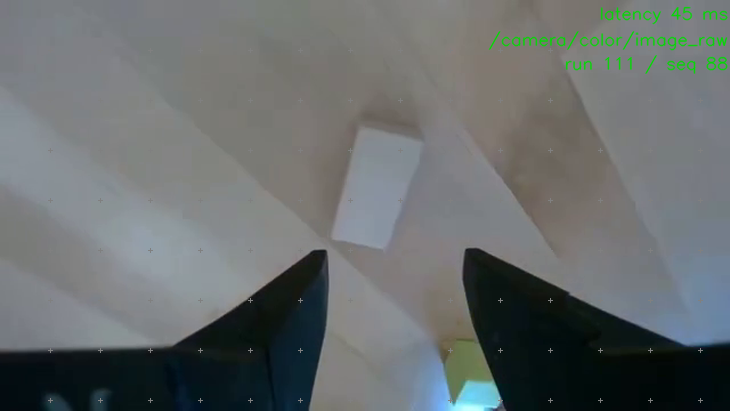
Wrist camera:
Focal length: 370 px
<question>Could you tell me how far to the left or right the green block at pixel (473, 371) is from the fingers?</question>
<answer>right by 2.2 in</answer>
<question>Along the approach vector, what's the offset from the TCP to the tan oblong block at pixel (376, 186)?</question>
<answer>2.6 in</answer>
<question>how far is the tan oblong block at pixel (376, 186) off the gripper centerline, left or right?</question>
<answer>left by 0.2 in</answer>
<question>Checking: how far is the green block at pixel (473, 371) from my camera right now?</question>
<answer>8.8 in</answer>
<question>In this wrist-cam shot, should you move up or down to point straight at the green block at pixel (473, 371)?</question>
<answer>down</answer>
